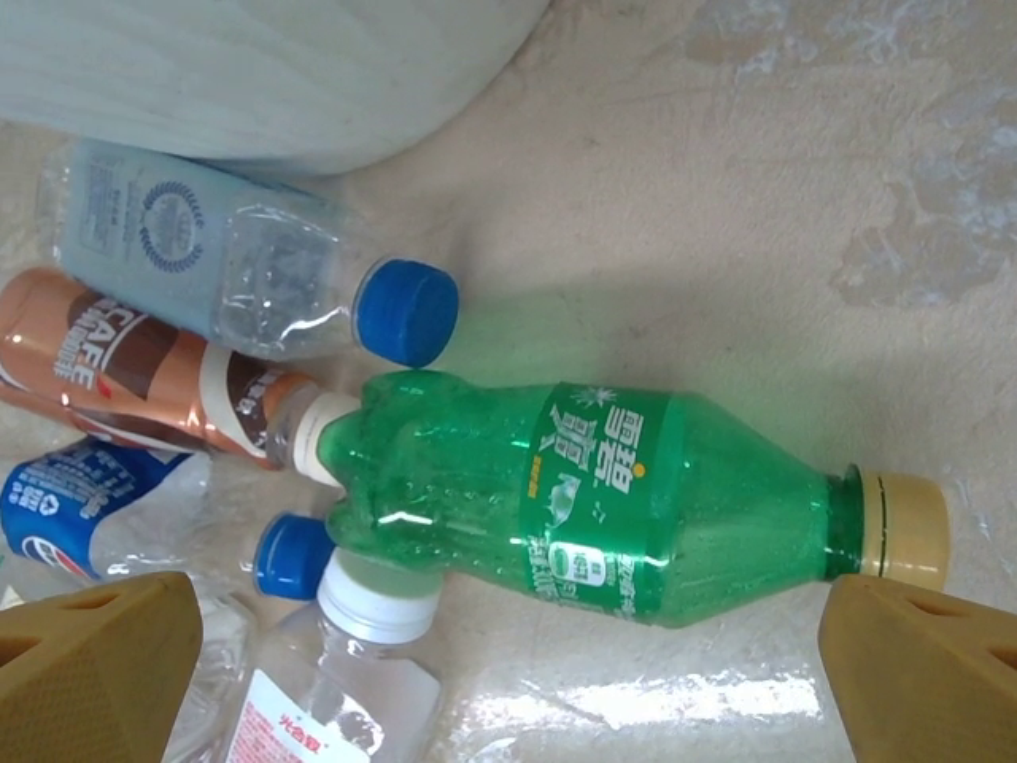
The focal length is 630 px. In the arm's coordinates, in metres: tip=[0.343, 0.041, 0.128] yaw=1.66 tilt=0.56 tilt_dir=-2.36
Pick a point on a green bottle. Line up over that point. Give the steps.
Green bottle: pixel (630, 504)
Going straight down, the gripper lands at: (600, 513)
Error right in the picture ≈ 0.007 m
Error up in the picture ≈ 0.002 m
Picture right, in the arm's axes = (cos(yaw), sin(yaw)) = (cos(1.66), sin(1.66)) = (-0.089, 0.996)
Picture up, in the arm's axes = (-sin(yaw), cos(yaw)) = (-0.996, -0.089)
Move = error right × picture right + error up × picture up = 0.007 × (-0.089, 0.996) + 0.002 × (-0.996, -0.089) = (-0.003, 0.007) m
Target = tip + move = (0.343, 0.041) + (-0.003, 0.007) = (0.340, 0.048) m
Length of the move = √((-0.003)² + 0.007²) = 0.008 m
Lined up before the move (within 0.02 m)? 0.008 < 0.02, so yes
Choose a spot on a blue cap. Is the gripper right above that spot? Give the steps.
Blue cap: pixel (407, 305)
Going straight down, the gripper lands at: (600, 513)
Error right in the picture ≈ -0.062 m
Error up in the picture ≈ 0.050 m
Picture right, in the arm's axes = (cos(yaw), sin(yaw)) = (cos(1.66), sin(1.66)) = (-0.089, 0.996)
Picture up, in the arm's axes = (-sin(yaw), cos(yaw)) = (-0.996, -0.089)
Move = error right × picture right + error up × picture up = -0.062 × (-0.089, 0.996) + 0.050 × (-0.996, -0.089) = (-0.044, -0.066) m
Target = tip + move = (0.343, 0.041) + (-0.044, -0.066) = (0.299, -0.025) m
Length of the move = √((-0.044)² + (-0.066)²) = 0.079 m
Lined up (within 0.02 m)? 0.079 ≥ 0.02, so no
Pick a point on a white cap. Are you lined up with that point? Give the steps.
White cap: pixel (378, 603)
Going straight down, the gripper lands at: (600, 513)
Error right in the picture ≈ -0.076 m
Error up in the picture ≈ -0.042 m
Picture right, in the arm's axes = (cos(yaw), sin(yaw)) = (cos(1.66), sin(1.66)) = (-0.089, 0.996)
Picture up, in the arm's axes = (-sin(yaw), cos(yaw)) = (-0.996, -0.089)
Move = error right × picture right + error up × picture up = -0.076 × (-0.089, 0.996) + (-0.042) × (-0.996, -0.089) = (0.049, -0.072) m
Target = tip + move = (0.343, 0.041) + (0.049, -0.072) = (0.392, -0.031) m
Length of the move = √(0.049² + (-0.072)²) = 0.087 m
Lined up (within 0.02 m)? 0.087 ≥ 0.02, so no
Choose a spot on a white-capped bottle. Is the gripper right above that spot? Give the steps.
White-capped bottle: pixel (344, 690)
Going straight down, the gripper lands at: (600, 513)
Error right in the picture ≈ -0.091 m
Error up in the picture ≈ -0.074 m
Picture right, in the arm's axes = (cos(yaw), sin(yaw)) = (cos(1.66), sin(1.66)) = (-0.089, 0.996)
Picture up, in the arm's axes = (-sin(yaw), cos(yaw)) = (-0.996, -0.089)
Move = error right × picture right + error up × picture up = -0.091 × (-0.089, 0.996) + (-0.074) × (-0.996, -0.089) = (0.082, -0.084) m
Target = tip + move = (0.343, 0.041) + (0.082, -0.084) = (0.425, -0.043) m
Length of the move = √(0.082² + (-0.084)²) = 0.117 m
Lined up (within 0.02 m)? 0.117 ≥ 0.02, so no
